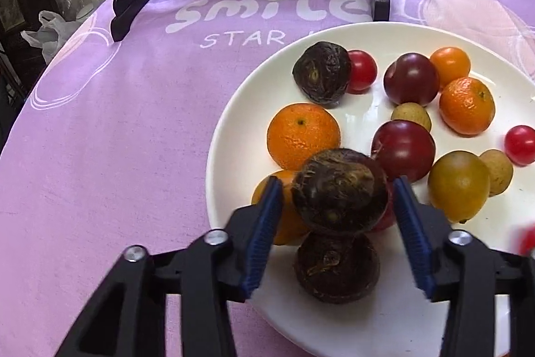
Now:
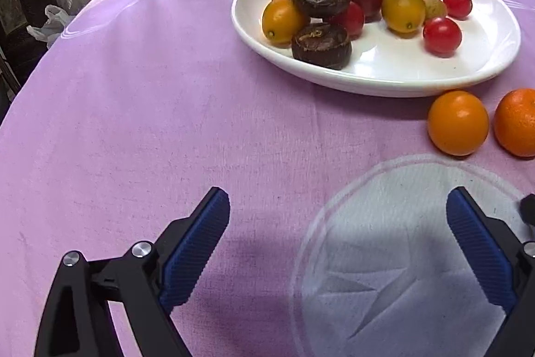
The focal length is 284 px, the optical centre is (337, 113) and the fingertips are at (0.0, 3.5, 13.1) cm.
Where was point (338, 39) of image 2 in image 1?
[362, 267]
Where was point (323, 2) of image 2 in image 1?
[346, 223]
